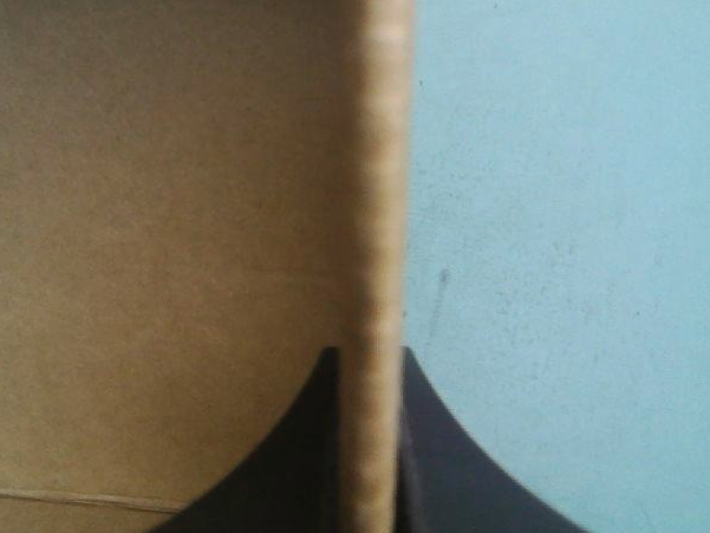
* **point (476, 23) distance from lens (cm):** 43
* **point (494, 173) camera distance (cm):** 41
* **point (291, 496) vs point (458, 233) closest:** point (291, 496)
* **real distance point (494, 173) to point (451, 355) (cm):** 13
